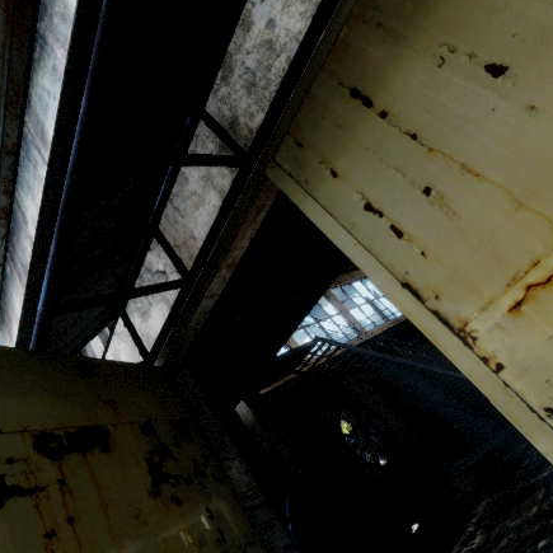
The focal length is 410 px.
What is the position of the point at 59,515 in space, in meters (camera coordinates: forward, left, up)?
(2.37, 1.25, -1.36)

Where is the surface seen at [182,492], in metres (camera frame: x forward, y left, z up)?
(3.54, 0.80, -1.79)

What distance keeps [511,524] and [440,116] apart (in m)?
6.51

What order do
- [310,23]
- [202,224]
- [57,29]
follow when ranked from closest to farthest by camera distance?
1. [310,23]
2. [202,224]
3. [57,29]

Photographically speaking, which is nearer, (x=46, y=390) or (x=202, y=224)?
(x=46, y=390)

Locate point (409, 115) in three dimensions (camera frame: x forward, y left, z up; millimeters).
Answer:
(2410, -784, 969)

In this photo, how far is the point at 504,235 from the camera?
222 cm

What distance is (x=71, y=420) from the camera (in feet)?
9.68

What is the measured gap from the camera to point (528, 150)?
2078 mm

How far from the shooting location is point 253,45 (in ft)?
10.2

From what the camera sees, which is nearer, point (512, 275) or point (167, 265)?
point (512, 275)

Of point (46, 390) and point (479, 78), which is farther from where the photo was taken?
point (46, 390)

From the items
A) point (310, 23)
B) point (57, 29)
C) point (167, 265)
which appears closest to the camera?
point (310, 23)

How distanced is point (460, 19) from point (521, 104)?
57 centimetres

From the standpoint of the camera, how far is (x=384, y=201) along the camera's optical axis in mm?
2618

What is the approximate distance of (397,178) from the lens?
253 cm

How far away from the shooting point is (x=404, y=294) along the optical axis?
8.69ft

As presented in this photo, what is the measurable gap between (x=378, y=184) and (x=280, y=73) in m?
1.21

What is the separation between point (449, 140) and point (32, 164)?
289 inches

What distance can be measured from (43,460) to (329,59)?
3177 millimetres

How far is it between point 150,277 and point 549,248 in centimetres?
387

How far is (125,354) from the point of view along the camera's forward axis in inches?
216

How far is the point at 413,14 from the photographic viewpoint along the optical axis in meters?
2.28
